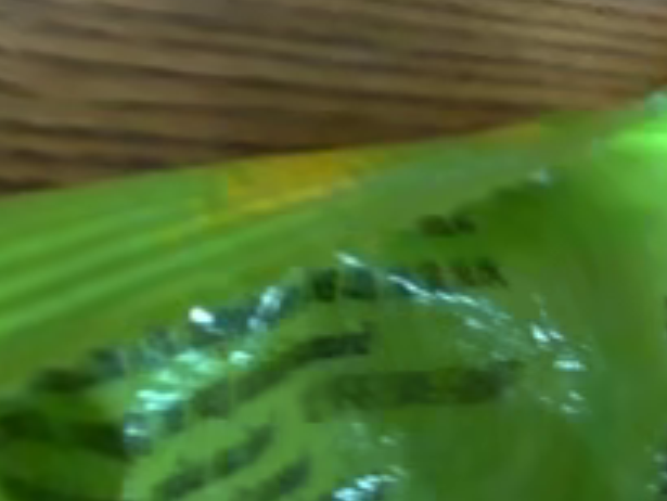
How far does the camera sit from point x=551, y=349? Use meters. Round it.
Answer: Approximately 0.12 meters.
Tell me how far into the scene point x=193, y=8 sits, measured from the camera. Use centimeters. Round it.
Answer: Approximately 10 centimeters.
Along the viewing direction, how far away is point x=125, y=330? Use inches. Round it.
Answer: Approximately 3 inches.
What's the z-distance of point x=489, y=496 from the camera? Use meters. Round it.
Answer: Approximately 0.12 meters.
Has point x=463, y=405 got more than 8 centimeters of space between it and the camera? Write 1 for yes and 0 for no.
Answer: 1
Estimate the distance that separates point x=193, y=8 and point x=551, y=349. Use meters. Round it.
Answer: Approximately 0.05 meters.
